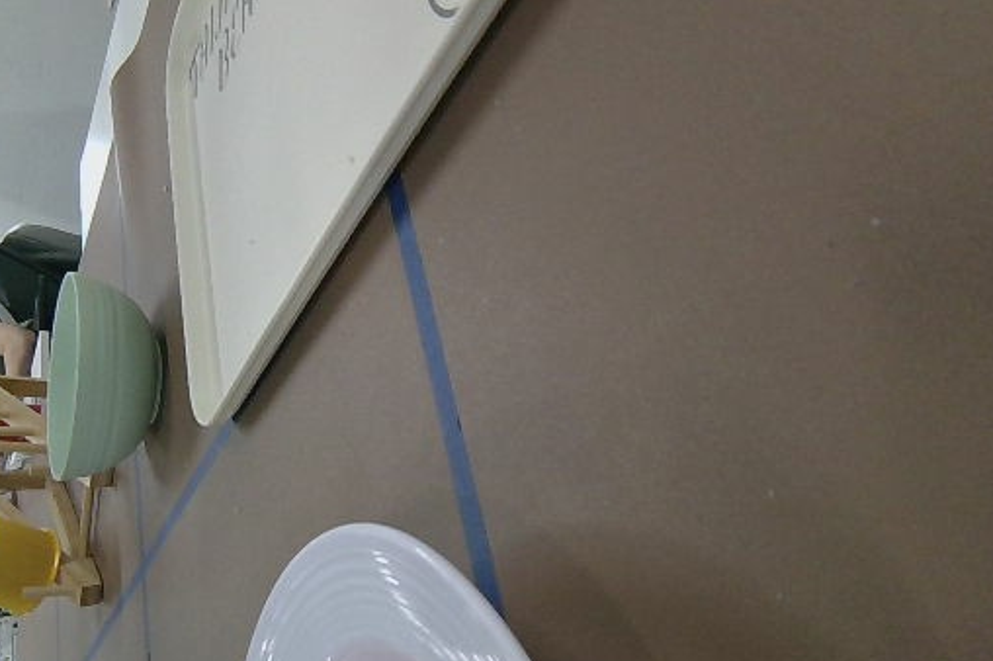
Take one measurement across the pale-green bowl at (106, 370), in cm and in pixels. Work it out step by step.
Physical size ≈ 11.5 cm
Edges: (104, 284), (104, 470)
Size in the image = 470 − 284 = 186 px
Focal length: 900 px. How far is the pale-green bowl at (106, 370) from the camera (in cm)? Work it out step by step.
Distance = focal length × physical size / size in the image = 900 × 11.5 / 186 = 55.6 cm
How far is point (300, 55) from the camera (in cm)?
38.0
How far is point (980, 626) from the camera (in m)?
0.128
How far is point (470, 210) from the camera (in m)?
0.257
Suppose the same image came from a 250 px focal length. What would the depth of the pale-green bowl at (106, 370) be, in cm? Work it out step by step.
Distance = focal length × physical size / size in the image = 250 × 11.5 / 186 = 15.5 cm
